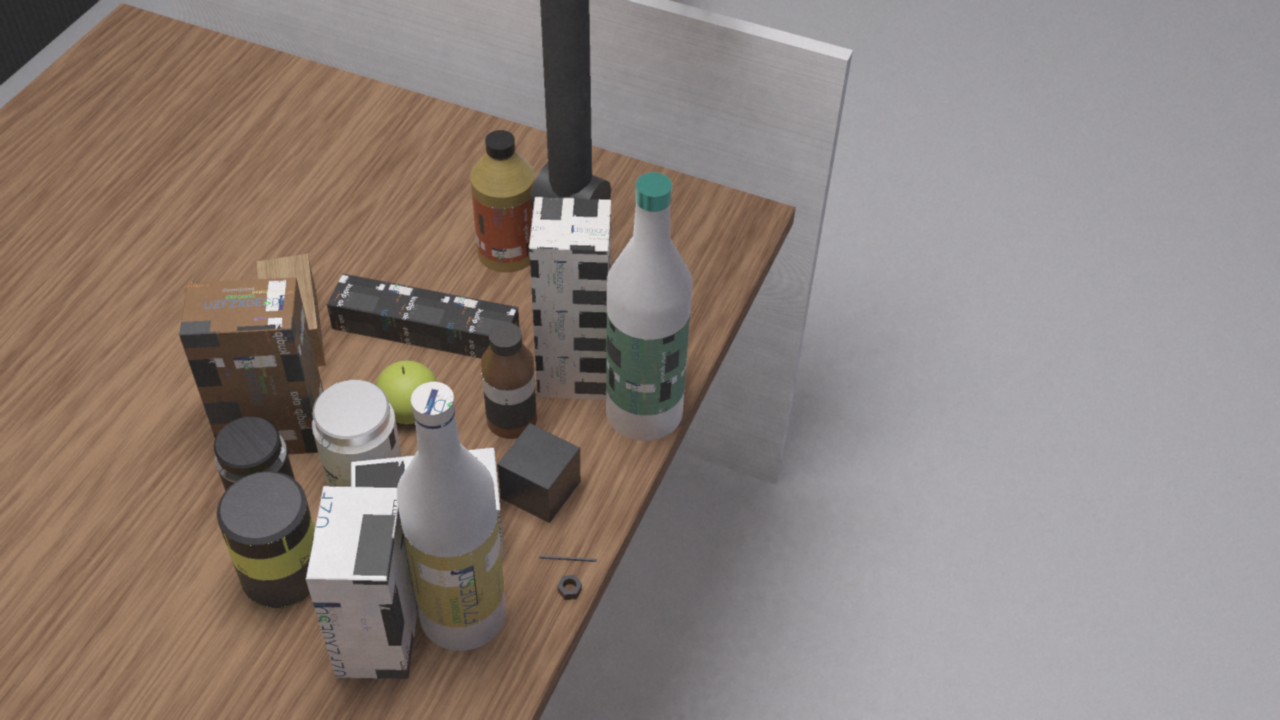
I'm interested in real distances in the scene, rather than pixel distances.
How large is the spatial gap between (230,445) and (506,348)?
0.842ft

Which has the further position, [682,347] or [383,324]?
[383,324]

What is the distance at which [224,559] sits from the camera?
1249 millimetres

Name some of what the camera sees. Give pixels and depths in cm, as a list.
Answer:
- box (570, 296): 126.4 cm

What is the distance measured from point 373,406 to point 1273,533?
149.3 centimetres

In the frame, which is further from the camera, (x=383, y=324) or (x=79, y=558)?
(x=383, y=324)

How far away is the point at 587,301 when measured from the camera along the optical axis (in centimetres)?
126.9

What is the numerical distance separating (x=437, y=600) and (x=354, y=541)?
9.9cm

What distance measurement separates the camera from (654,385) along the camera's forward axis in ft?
4.209

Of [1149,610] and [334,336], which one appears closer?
[334,336]

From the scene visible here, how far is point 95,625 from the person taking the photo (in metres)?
1.202

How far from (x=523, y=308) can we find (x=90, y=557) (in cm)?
48.6

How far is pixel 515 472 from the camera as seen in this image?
1251 mm

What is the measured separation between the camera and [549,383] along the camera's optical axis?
136.1 centimetres

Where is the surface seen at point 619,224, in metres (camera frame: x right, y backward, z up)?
(-0.023, -1.542, 0.151)

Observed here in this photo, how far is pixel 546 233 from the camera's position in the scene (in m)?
1.230

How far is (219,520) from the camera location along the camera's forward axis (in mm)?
1148

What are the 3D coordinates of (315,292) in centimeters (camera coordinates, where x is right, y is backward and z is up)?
(-33.9, -144.5, 7.1)
